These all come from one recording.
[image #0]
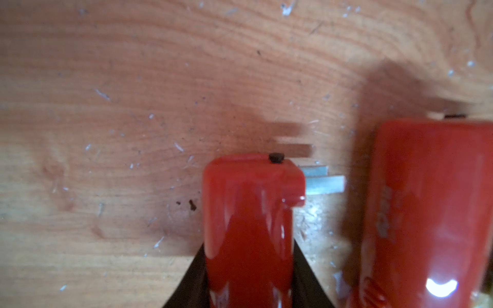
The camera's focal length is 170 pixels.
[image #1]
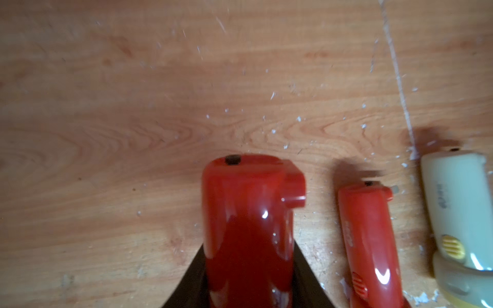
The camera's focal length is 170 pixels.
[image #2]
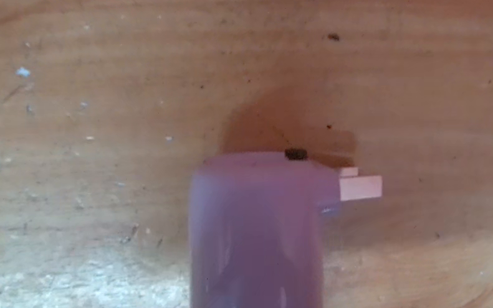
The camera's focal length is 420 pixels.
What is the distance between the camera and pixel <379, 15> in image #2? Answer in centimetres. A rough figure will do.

about 13 cm

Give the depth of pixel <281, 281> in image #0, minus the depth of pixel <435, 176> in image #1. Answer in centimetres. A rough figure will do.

-9 cm

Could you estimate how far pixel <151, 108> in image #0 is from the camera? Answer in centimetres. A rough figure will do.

about 8 cm

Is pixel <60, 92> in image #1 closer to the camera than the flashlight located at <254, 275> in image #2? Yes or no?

no

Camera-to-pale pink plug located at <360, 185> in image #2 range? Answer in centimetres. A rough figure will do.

about 13 cm

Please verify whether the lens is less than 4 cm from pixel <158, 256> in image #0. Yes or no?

no

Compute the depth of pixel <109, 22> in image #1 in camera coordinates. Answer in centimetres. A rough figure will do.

about 16 cm

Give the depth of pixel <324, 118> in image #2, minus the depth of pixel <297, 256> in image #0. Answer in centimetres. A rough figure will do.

6 cm

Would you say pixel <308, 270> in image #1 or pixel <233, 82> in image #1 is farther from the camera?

pixel <233, 82> in image #1

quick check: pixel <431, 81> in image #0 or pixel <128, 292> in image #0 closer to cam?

pixel <431, 81> in image #0

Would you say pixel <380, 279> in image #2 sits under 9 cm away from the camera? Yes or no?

no

